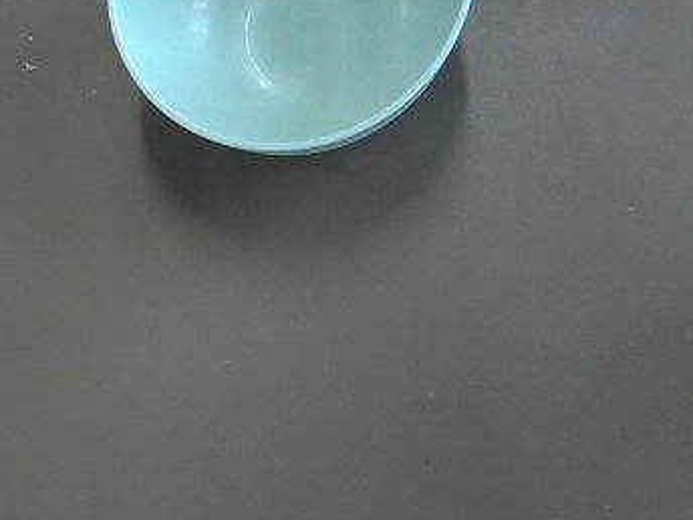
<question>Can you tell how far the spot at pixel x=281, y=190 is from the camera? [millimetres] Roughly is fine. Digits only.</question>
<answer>379</answer>
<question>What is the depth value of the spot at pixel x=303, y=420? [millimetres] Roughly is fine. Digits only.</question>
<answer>364</answer>
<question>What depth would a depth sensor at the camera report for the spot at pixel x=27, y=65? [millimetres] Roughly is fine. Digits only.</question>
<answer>404</answer>
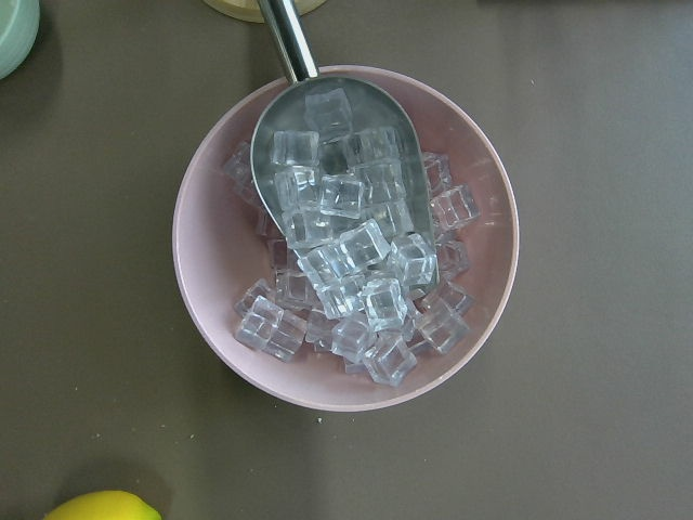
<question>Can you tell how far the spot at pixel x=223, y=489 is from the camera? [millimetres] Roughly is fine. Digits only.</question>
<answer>380</answer>
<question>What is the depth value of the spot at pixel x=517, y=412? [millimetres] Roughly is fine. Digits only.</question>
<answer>376</answer>
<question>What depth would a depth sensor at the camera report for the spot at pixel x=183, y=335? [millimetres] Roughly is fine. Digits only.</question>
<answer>386</answer>
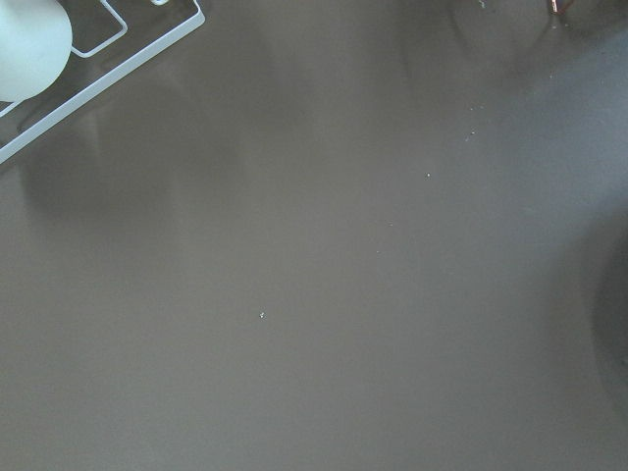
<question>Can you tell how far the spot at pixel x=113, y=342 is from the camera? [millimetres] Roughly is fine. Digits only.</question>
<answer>361</answer>
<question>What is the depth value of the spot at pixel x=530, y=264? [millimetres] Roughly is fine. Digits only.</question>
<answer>355</answer>
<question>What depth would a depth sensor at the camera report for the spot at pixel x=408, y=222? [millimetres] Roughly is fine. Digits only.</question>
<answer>360</answer>
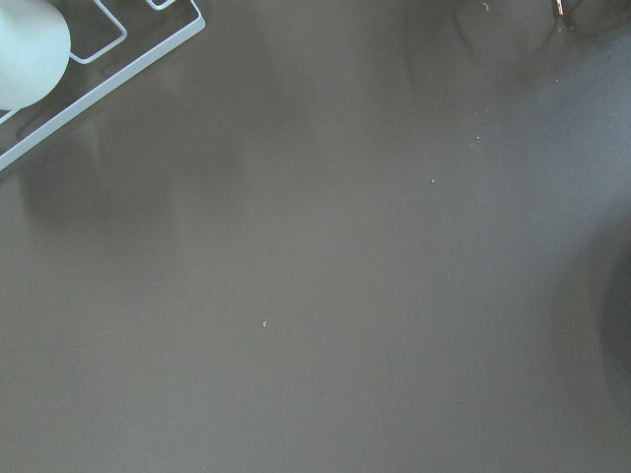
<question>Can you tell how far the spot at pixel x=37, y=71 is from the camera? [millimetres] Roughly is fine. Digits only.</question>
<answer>273</answer>
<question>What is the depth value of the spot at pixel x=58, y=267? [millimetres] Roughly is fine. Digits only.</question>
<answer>363</answer>
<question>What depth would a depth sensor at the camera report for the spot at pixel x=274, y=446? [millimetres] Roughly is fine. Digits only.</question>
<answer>350</answer>
